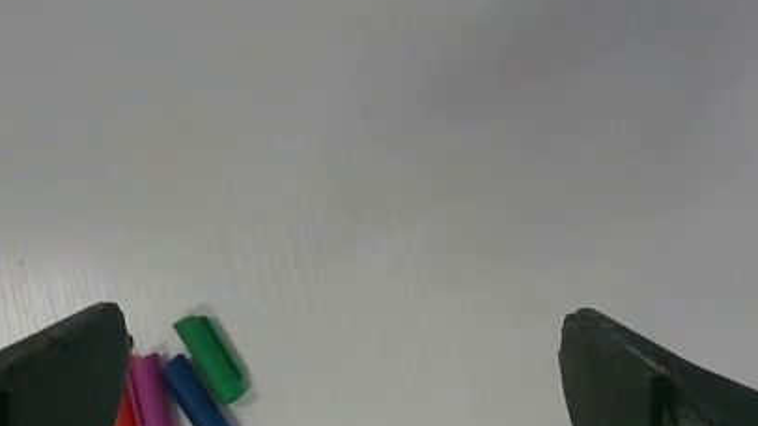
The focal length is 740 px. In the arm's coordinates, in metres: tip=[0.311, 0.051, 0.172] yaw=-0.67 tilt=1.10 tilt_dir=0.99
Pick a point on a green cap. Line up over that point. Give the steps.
Green cap: at (204, 340)
Where the gripper would land: (427, 353)
Offset right in the image ~ -0.094 m
Offset up in the image ~ 0.005 m
Image right, in the arm's axes = (cos(yaw), sin(yaw)) = (cos(-0.67), sin(-0.67)) = (0.784, -0.621)
Image up, in the arm's axes = (-sin(yaw), cos(yaw)) = (0.621, 0.784)
Move = offset right * image right + offset up * image up = -0.094 * (0.784, -0.621) + 0.005 * (0.621, 0.784) = (-0.071, 0.062) m
Goal = tip + move = (0.311, 0.051) + (-0.071, 0.062) = (0.240, 0.113) m
Length of the move = sqrt((-0.071)**2 + 0.062**2) = 0.094 m
Lined up to begin with (within 0.02 m)? 0.094 >= 0.02, so no
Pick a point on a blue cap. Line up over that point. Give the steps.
Blue cap: at (183, 383)
Where the gripper would land: (427, 353)
Offset right in the image ~ -0.103 m
Offset up in the image ~ -0.014 m
Image right, in the arm's axes = (cos(yaw), sin(yaw)) = (cos(-0.67), sin(-0.67)) = (0.784, -0.621)
Image up, in the arm's axes = (-sin(yaw), cos(yaw)) = (0.621, 0.784)
Move = offset right * image right + offset up * image up = -0.103 * (0.784, -0.621) + (-0.014) * (0.621, 0.784) = (-0.089, 0.053) m
Goal = tip + move = (0.311, 0.051) + (-0.089, 0.053) = (0.222, 0.104) m
Length of the move = sqrt((-0.089)**2 + 0.053**2) = 0.104 m
Lined up to begin with (within 0.02 m)? 0.104 >= 0.02, so no
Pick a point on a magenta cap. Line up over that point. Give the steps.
Magenta cap: at (146, 387)
Where the gripper would land: (427, 353)
Offset right in the image ~ -0.119 m
Offset up in the image ~ -0.016 m
Image right, in the arm's axes = (cos(yaw), sin(yaw)) = (cos(-0.67), sin(-0.67)) = (0.784, -0.621)
Image up, in the arm's axes = (-sin(yaw), cos(yaw)) = (0.621, 0.784)
Move = offset right * image right + offset up * image up = -0.119 * (0.784, -0.621) + (-0.016) * (0.621, 0.784) = (-0.103, 0.061) m
Goal = tip + move = (0.311, 0.051) + (-0.103, 0.061) = (0.208, 0.112) m
Length of the move = sqrt((-0.103)**2 + 0.061**2) = 0.120 m
Lined up to begin with (within 0.02 m)? 0.120 >= 0.02, so no
